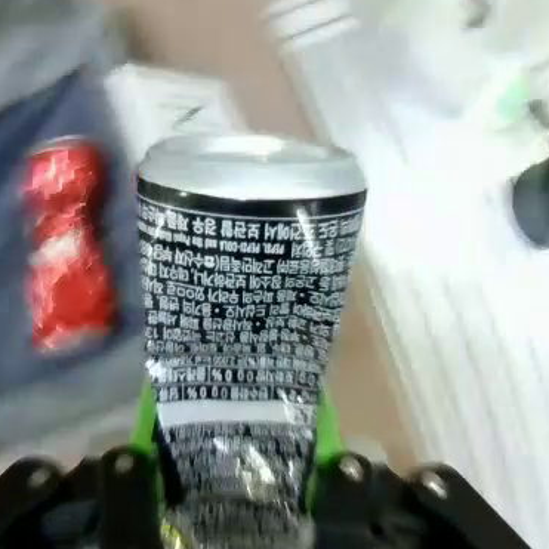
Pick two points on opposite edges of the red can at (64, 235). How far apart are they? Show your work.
Actual size ≈ 14.8 cm
Edges: (55, 139), (75, 342)
Size in the image = √((75 - 55)² + (342 - 139)²) = 204 px
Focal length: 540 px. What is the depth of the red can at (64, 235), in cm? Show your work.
Depth = focal length × actual size / size in the image = 540 × 14.8 / 204 = 39.2 cm
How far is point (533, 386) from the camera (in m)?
0.441
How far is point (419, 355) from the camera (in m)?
0.465
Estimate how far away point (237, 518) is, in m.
0.120
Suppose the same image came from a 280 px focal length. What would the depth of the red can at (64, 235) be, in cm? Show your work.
Depth = focal length × actual size / size in the image = 280 × 14.8 / 204 = 20.3 cm
